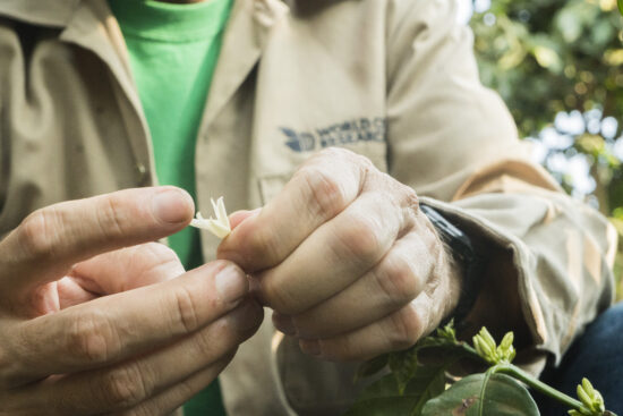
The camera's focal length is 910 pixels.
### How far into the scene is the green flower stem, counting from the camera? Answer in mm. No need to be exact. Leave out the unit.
348

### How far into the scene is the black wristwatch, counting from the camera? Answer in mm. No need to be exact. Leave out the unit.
469

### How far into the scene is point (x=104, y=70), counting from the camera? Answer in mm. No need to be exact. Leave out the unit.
630

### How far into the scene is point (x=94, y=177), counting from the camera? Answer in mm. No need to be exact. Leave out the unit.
620

